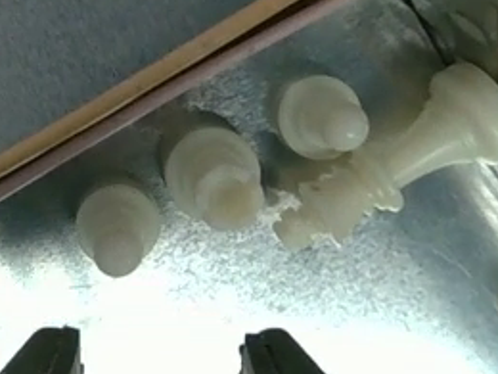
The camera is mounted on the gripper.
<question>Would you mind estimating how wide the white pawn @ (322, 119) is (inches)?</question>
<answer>0.6 in</answer>
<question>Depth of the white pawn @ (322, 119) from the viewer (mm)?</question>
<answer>137 mm</answer>
